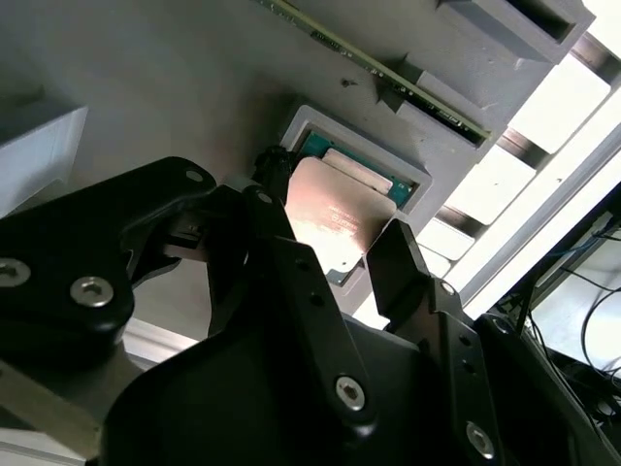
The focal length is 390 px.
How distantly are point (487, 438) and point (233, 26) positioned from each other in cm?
13.4

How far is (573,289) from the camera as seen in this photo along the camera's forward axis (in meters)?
1.128

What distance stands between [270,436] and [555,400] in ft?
0.227

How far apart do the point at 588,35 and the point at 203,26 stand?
0.138 m

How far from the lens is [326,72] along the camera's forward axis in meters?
0.136

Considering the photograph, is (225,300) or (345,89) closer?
(225,300)

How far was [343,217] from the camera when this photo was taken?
147 millimetres

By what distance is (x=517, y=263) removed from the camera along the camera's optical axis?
0.625ft

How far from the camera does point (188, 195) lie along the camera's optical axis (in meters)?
0.100

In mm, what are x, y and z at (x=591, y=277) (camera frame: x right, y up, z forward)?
(821, -137, 1106)

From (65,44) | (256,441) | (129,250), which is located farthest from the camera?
(65,44)

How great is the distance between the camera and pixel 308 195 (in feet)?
0.466

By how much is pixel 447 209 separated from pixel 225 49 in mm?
114

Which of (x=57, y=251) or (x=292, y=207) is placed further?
(x=292, y=207)

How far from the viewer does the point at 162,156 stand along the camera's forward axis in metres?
0.150

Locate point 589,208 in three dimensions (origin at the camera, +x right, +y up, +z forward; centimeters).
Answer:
(12.9, 1.0, 17.5)

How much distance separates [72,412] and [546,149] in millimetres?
182

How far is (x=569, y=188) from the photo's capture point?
170 millimetres

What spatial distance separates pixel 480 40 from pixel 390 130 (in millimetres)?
42

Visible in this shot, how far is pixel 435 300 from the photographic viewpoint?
0.108 m

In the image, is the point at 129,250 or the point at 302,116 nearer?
the point at 129,250

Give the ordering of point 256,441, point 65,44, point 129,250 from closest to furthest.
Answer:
point 256,441, point 129,250, point 65,44

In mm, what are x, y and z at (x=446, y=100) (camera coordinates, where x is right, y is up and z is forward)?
(43, 41, 121)
